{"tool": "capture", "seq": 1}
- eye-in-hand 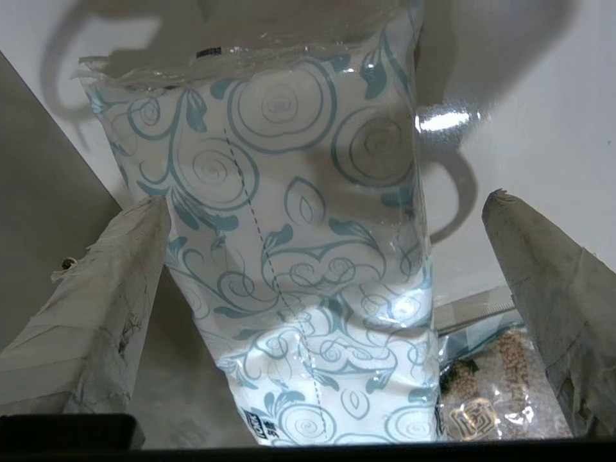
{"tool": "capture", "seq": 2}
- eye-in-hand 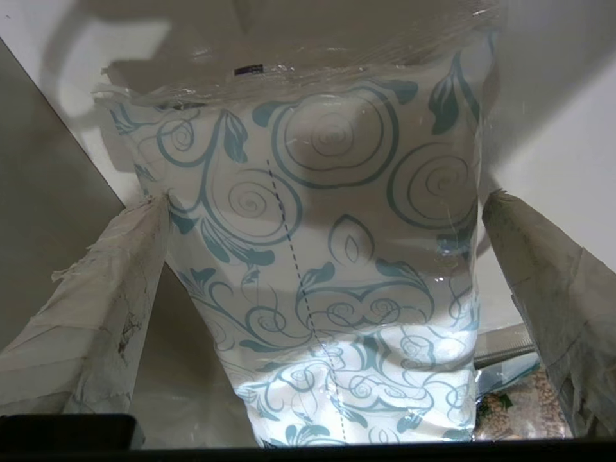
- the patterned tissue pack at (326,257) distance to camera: 0.13 meters.
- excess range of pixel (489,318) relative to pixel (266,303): 0.06 meters.
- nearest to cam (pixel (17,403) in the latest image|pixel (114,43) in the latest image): Pixel (17,403) in the latest image.
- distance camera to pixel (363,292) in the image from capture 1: 0.15 meters.
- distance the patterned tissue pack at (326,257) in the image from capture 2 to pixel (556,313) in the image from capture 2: 0.06 meters.
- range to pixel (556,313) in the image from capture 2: 0.08 meters.
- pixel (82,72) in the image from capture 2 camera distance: 0.14 meters.
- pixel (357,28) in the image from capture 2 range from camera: 0.13 meters.
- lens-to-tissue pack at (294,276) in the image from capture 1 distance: 0.15 meters.
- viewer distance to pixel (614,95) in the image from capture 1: 0.15 meters.
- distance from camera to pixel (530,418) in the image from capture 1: 0.21 meters.
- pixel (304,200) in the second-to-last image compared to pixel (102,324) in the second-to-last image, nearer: Pixel (102,324) in the second-to-last image.
